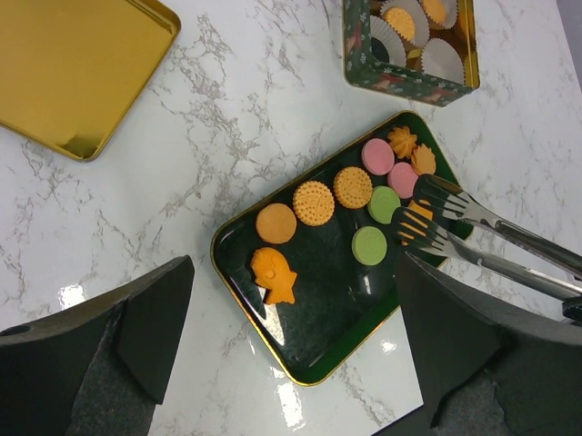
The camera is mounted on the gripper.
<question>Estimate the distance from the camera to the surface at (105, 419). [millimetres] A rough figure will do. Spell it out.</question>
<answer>Eighty-one millimetres.</answer>
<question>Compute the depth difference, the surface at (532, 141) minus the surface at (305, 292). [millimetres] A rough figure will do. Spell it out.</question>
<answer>One hundred ninety-five millimetres.</answer>
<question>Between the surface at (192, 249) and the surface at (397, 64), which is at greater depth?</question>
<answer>The surface at (397, 64).</answer>
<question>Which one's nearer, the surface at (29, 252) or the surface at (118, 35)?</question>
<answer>The surface at (29, 252).</answer>
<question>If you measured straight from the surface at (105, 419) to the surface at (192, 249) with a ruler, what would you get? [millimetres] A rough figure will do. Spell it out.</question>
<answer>Two hundred sixty-one millimetres.</answer>
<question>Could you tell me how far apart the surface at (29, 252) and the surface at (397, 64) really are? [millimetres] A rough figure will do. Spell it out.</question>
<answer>Four hundred thirty-six millimetres.</answer>
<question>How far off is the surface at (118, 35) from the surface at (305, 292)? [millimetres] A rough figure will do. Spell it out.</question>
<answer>Three hundred eight millimetres.</answer>
